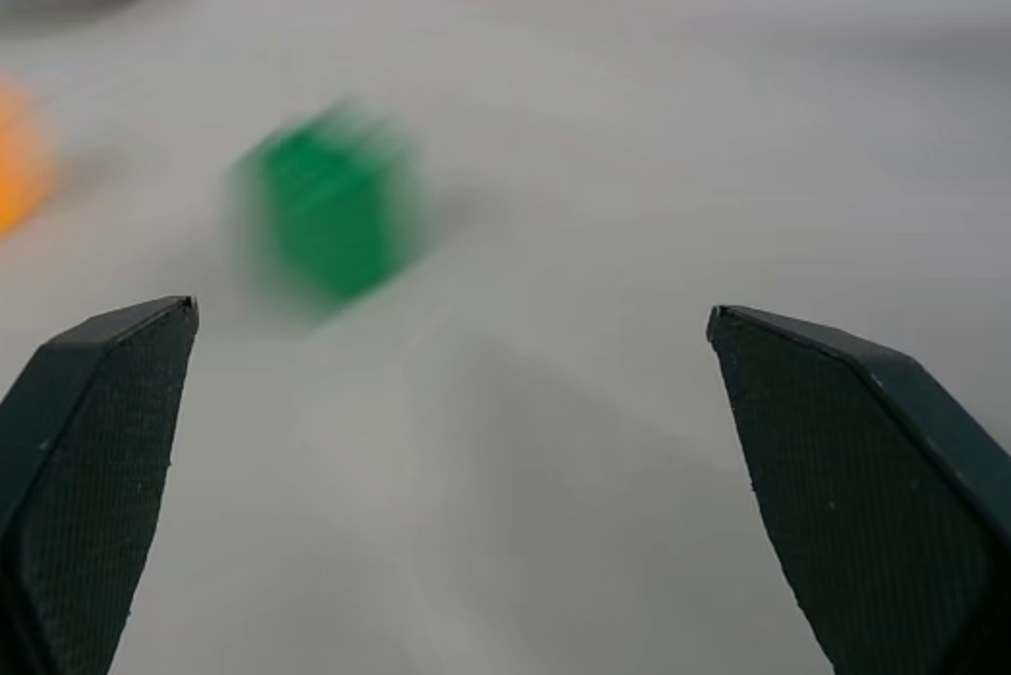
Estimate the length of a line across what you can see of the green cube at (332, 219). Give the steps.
True size ≈ 5.0 cm
Opposite edges: (292, 126), (365, 292)
Apparent size = √((365 - 292)² + (292 - 126)²) = 181 px
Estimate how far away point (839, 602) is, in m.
0.07
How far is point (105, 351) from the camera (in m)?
0.07
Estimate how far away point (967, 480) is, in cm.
6.2
